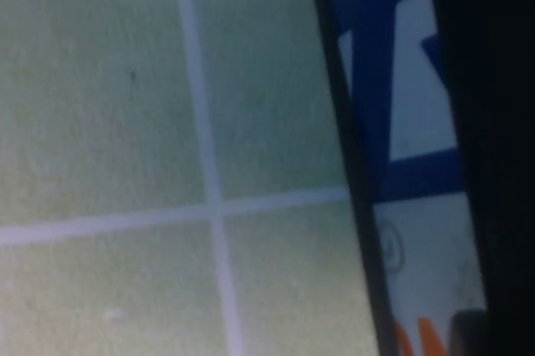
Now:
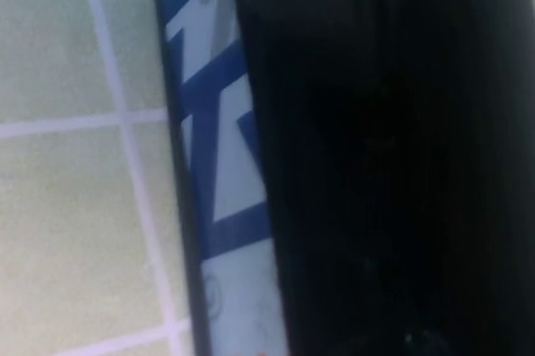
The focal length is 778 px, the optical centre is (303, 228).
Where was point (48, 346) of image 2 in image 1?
[279, 183]
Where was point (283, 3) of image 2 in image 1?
out of view
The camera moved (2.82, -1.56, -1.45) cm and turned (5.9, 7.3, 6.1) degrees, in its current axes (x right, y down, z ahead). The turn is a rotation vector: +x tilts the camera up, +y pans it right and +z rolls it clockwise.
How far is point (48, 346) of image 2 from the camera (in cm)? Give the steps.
Match in image 1: (279, 183)
Lens distortion: small
With the camera's turn undone = (279, 183) rotated by (-5.9, -7.3, -6.1) degrees = (179, 271)
Disparity in x = 179 - 48 = 131 px
Pixels from centre = 179 - 303 = -124 px
Depth = (focal length * move right - pixels from centre * move ahead) / disparity = (778 * 2.82 - (-124) * (-1.45)) / 131 = (2193.96 - 179.8) / 131 = 2014.16 / 131 = 15.4 cm
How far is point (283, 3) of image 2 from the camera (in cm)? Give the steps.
Match in image 1: out of view, so can't triangulate
Depth: about 13.2 cm
